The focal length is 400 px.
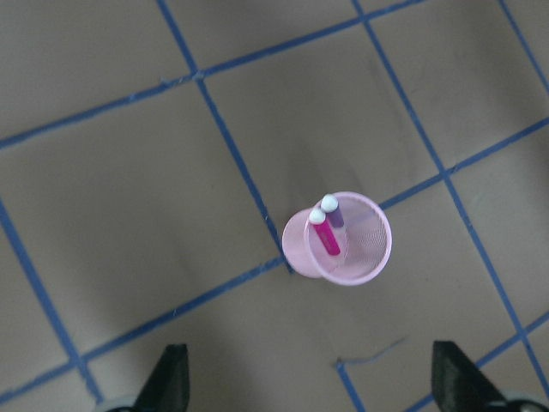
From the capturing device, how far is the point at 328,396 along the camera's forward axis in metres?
0.495

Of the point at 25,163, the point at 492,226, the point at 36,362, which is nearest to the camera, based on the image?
the point at 25,163

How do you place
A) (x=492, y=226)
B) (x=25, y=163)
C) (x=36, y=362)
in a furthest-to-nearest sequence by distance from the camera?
1. (x=492, y=226)
2. (x=36, y=362)
3. (x=25, y=163)

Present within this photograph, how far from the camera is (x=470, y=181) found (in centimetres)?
47.3

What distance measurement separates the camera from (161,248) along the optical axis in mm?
437

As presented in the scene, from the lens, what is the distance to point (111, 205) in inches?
16.62

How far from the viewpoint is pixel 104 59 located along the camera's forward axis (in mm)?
396

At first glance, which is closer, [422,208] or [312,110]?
[312,110]

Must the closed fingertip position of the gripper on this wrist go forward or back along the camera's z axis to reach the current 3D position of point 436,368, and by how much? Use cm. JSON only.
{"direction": "back", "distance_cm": 1.9}

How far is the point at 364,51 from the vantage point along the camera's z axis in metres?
0.436

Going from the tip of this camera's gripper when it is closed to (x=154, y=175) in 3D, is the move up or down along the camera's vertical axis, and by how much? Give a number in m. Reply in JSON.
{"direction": "up", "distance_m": 0.092}

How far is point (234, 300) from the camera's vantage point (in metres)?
0.458

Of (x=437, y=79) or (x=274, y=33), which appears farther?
(x=437, y=79)

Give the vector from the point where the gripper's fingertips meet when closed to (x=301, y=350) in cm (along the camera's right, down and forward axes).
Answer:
(1.7, 11.5, 32.0)

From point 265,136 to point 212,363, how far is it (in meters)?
0.270

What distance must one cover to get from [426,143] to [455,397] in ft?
1.239

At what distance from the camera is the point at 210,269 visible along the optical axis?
448 millimetres

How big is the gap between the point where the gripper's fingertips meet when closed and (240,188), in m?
0.292

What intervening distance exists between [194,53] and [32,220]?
0.242 m

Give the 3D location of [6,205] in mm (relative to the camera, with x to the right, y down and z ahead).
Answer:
(-279, -2, 409)

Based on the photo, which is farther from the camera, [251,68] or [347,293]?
[347,293]

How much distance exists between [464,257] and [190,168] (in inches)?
13.52

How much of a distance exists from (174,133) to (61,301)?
0.725 ft

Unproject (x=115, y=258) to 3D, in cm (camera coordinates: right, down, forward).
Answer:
(-17.6, 5.6, 43.3)

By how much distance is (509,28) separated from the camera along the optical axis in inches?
18.15

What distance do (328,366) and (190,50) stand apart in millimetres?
394

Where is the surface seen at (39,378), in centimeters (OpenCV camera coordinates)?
(-26.4, 19.1, 44.1)
